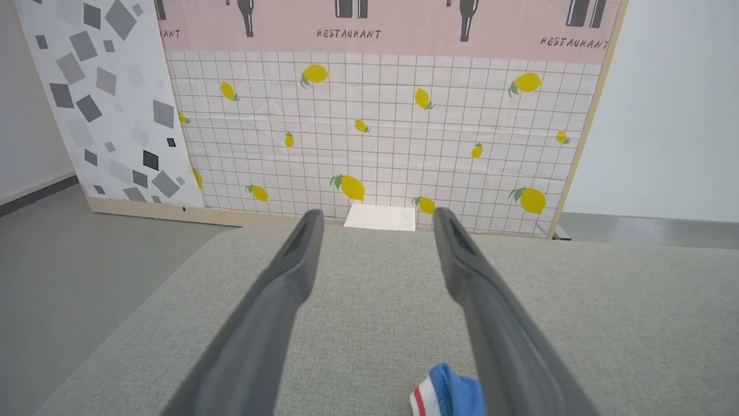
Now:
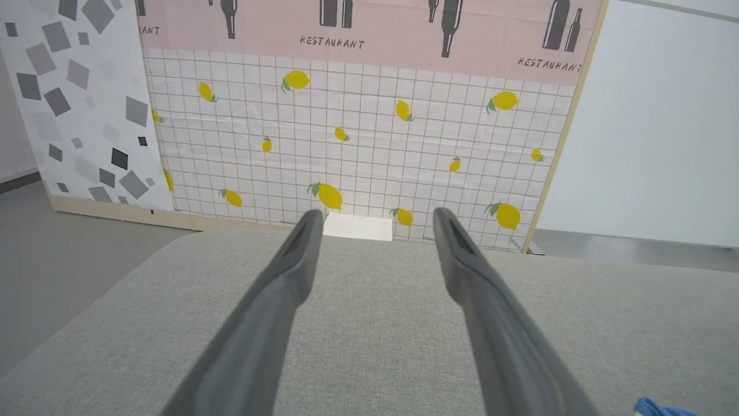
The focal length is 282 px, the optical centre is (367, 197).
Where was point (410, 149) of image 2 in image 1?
[431, 137]
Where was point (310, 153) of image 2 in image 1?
[331, 146]
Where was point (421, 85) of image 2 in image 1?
[440, 71]
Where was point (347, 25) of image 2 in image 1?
[363, 15]
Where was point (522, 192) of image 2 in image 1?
[547, 175]
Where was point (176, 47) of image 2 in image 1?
[198, 49]
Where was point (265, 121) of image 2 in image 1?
[287, 116]
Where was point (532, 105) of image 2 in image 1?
[556, 86]
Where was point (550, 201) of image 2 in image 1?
[576, 184]
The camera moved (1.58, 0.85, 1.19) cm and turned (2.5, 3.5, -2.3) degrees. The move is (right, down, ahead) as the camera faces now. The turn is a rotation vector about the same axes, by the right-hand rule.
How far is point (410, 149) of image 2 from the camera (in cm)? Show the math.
In image 1: (431, 137)
Lens distortion: small
Without the rotation = (431, 137) rotated by (-2.5, -3.5, 2.3) degrees = (415, 153)
Parallax in x = 415 - 410 = 5 px, too small to triangulate
Depth ≈ 86.7 cm
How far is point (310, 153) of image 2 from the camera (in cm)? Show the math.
In image 1: (331, 146)
Lens distortion: small
Without the rotation = (331, 146) rotated by (-2.5, -3.5, 2.3) degrees = (315, 156)
Parallax in x = 315 - 310 = 5 px, too small to triangulate
Depth ≈ 89.8 cm
